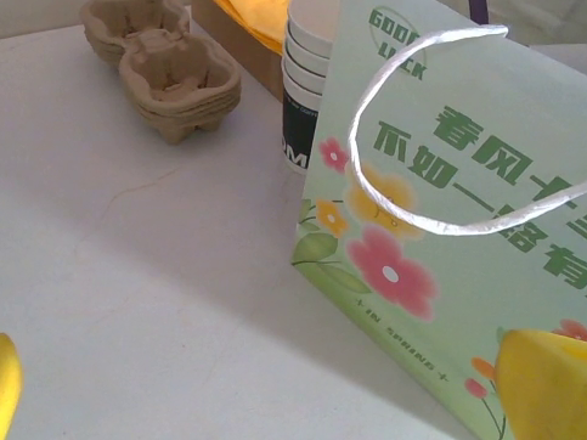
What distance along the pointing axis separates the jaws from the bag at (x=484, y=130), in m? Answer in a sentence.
Along the tool axis, the bag at (x=484, y=130) sits beyond the tool tip by 0.114 m.

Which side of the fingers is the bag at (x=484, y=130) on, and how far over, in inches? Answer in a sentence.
For the fingers to line up with the bag at (x=484, y=130), the hand should shift 3.7 in right.

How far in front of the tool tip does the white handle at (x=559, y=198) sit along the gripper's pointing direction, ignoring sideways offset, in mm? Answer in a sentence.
The forward offset of the white handle at (x=559, y=198) from the gripper's fingertips along the gripper's pointing direction is 91 mm.

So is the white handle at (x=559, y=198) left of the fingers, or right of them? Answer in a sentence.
The white handle at (x=559, y=198) is positioned to the gripper's right.

